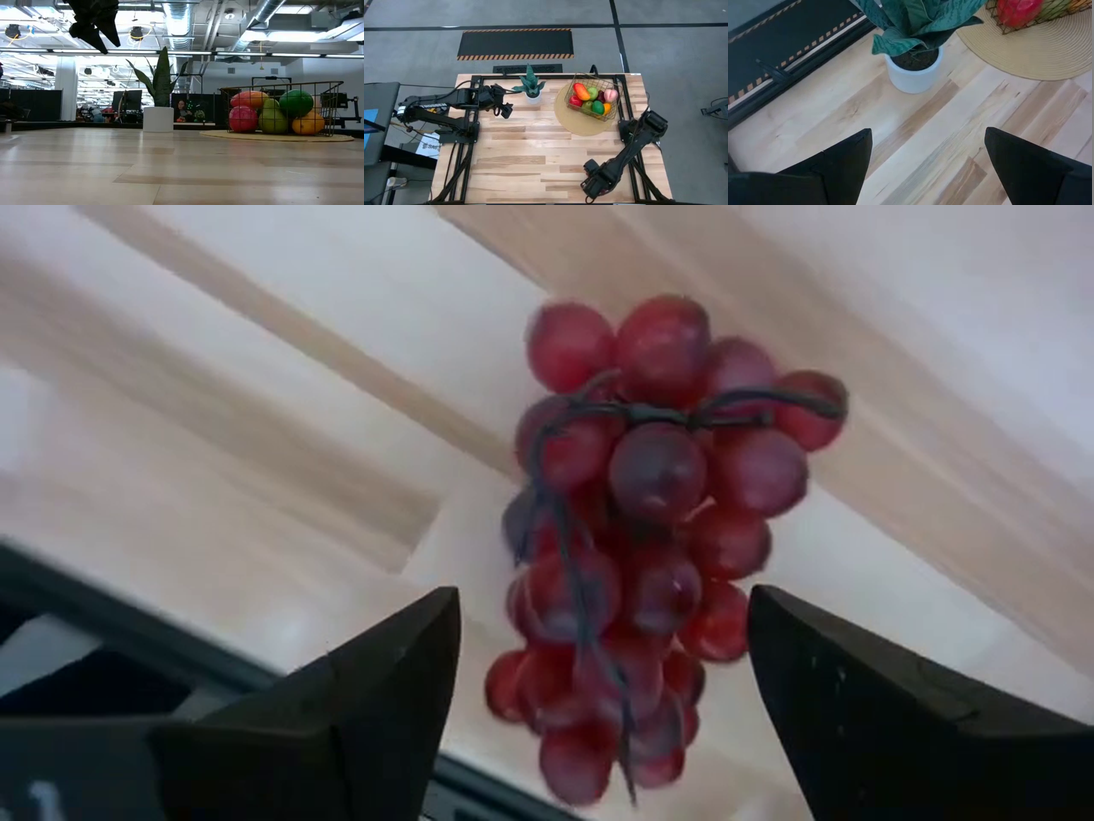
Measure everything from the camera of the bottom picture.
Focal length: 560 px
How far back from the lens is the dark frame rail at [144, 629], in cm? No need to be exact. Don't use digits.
Eighteen centimetres
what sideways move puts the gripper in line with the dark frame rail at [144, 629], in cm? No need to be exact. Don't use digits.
Left fourteen centimetres
